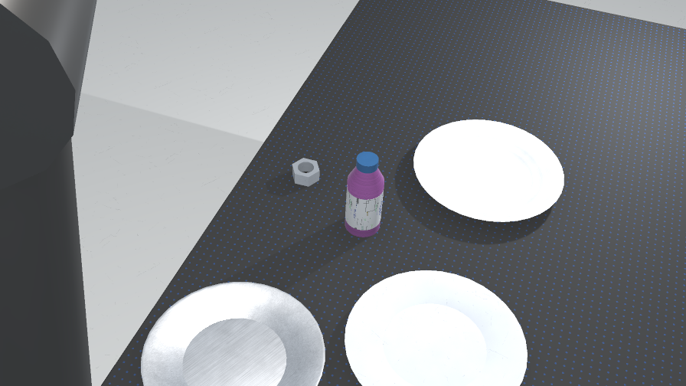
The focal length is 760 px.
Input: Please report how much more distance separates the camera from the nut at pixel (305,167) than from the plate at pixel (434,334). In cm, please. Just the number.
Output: 20.7
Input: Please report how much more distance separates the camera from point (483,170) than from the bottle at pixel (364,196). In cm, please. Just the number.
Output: 16.3
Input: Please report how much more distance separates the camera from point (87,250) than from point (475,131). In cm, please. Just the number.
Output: 84.1
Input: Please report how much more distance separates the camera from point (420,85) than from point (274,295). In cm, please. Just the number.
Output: 36.6
